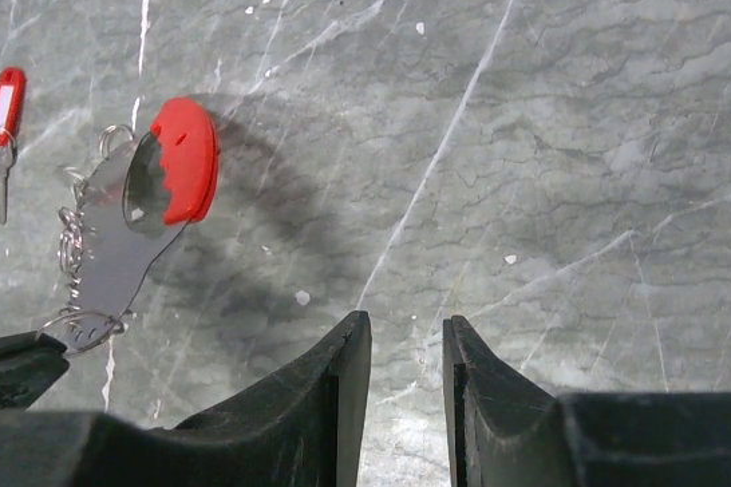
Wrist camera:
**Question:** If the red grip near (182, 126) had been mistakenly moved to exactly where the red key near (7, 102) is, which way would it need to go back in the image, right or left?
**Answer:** right

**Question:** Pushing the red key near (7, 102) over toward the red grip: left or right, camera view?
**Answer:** right

